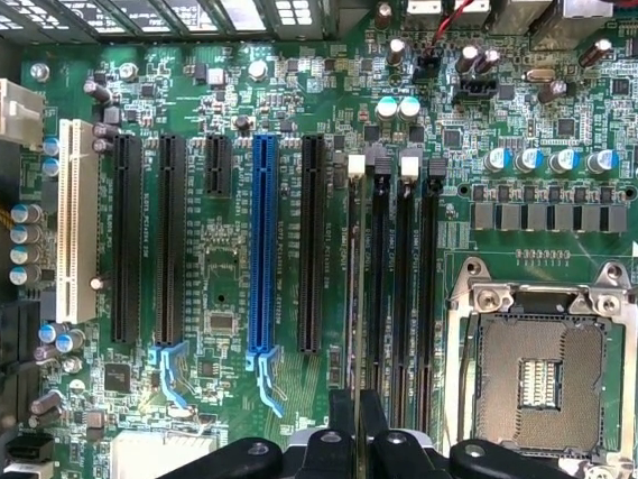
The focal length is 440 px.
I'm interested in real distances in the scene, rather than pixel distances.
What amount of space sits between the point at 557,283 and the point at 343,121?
0.11m

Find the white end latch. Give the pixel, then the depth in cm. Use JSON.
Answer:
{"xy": [356, 165], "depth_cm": 17.1}

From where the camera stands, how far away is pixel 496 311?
0.18m

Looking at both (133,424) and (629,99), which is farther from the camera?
(133,424)

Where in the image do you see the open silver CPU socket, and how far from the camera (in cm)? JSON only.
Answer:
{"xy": [544, 377], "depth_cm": 18.2}

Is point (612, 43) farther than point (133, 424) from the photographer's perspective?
No

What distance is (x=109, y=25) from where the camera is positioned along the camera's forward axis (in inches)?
7.12

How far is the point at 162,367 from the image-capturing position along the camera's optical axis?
0.18 metres

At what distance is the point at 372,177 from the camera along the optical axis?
18.5cm

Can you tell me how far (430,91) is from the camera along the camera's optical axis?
0.18 m

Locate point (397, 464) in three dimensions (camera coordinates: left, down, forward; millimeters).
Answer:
(-16, 46, 90)

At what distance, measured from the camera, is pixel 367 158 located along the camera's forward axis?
0.18 metres

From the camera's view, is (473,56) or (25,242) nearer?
(473,56)

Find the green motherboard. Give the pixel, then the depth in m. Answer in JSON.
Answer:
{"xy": [218, 298], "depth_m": 0.194}

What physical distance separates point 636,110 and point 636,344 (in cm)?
9.6

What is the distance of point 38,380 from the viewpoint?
0.20m

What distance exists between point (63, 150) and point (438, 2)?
0.16 m

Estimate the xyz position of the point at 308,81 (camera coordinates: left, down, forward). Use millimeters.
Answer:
(4, -68, 189)

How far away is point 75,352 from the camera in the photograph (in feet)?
0.66

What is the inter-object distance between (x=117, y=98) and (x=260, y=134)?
0.231 ft

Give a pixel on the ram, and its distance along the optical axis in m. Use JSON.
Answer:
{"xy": [356, 287], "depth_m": 0.188}
